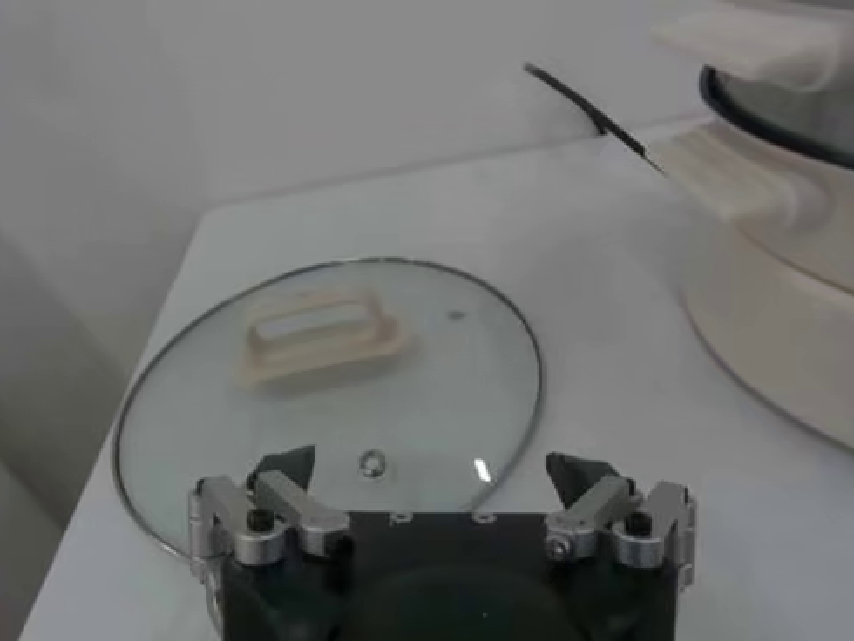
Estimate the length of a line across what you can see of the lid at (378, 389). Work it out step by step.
Physical size ≈ 27.8 cm
Edge pixels: (117, 431), (541, 363)
Size in pixels = sqrt((541 - 117)^2 + (431 - 363)^2) = 429 px
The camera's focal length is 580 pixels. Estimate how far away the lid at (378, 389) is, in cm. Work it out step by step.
Distance = focal length * physical size / size in pixels = 580 * 27.8 / 429 = 37.6 cm
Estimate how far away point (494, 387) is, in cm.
35.8
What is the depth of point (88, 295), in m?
0.685
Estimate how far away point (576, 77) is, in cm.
60.3
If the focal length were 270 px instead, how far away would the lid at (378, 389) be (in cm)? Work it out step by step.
Distance = focal length * physical size / size in pixels = 270 * 27.8 / 429 = 17.5 cm
